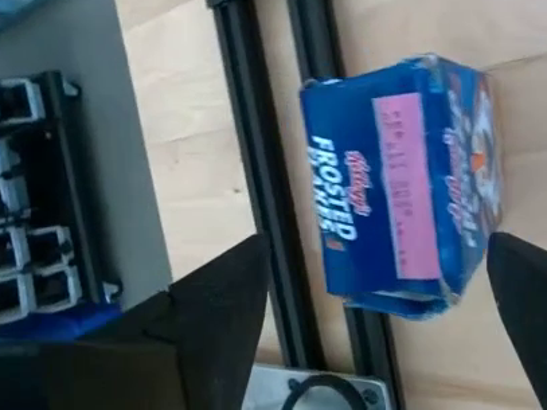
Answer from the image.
How far away from the fingertips is the blue carton near (399, 182) (inches)? Roughly is fine.
1
